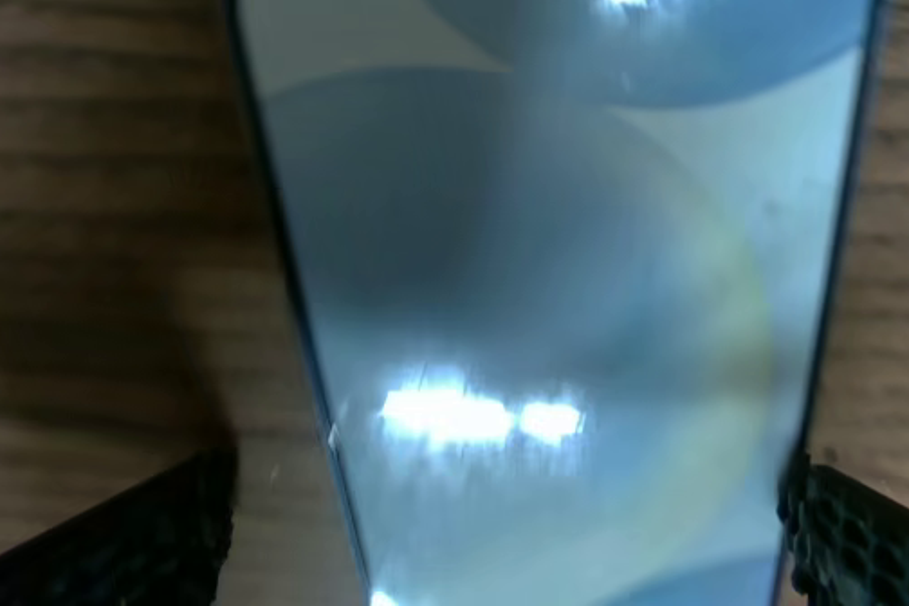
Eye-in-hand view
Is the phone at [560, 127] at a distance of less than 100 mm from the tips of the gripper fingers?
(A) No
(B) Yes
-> B
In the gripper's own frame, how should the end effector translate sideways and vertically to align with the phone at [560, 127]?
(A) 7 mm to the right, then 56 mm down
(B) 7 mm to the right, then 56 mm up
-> B
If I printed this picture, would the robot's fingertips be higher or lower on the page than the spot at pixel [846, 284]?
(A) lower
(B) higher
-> A
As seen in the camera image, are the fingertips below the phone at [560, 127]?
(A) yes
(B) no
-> A
